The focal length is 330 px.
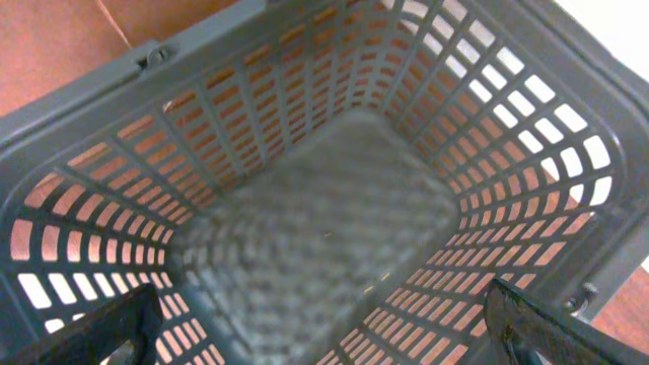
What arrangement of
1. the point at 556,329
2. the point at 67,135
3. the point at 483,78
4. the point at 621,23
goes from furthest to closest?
the point at 621,23
the point at 483,78
the point at 67,135
the point at 556,329

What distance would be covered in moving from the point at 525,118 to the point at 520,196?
85 mm

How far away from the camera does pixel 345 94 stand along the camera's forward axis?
17.01 inches

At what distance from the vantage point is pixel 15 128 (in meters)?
0.192

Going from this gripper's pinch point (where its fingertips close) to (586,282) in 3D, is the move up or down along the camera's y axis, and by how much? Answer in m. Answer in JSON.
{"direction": "down", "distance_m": 0.024}

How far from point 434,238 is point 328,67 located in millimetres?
264

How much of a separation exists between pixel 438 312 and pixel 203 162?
0.886 feet

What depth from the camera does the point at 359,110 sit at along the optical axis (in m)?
0.477

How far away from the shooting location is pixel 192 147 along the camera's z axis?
0.311 meters

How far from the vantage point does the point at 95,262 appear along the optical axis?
0.279 metres

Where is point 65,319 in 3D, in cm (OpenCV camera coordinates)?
(-17.4, 9.1, 21.8)

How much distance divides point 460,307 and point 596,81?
0.201m

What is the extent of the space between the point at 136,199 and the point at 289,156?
0.205 m

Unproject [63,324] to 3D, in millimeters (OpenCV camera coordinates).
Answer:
(-173, 93, 215)

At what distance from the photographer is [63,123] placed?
0.202 m

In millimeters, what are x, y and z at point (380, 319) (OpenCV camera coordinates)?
(62, 154, 370)

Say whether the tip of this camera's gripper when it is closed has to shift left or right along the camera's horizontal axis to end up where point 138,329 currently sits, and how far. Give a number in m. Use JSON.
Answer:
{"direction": "left", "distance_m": 0.047}

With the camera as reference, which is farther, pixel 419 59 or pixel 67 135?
pixel 419 59

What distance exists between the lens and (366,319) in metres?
0.403

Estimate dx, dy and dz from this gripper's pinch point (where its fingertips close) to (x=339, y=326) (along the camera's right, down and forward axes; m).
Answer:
(0.018, 0.145, 0.314)

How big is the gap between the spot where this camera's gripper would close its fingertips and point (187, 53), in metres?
0.199

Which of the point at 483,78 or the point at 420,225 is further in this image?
the point at 420,225

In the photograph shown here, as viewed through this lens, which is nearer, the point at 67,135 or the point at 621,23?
the point at 67,135

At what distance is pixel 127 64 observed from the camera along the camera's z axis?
20.8 cm

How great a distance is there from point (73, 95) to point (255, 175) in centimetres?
25.5

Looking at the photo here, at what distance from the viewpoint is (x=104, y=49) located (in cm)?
36.6

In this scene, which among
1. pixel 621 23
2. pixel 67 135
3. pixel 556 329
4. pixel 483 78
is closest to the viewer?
pixel 556 329
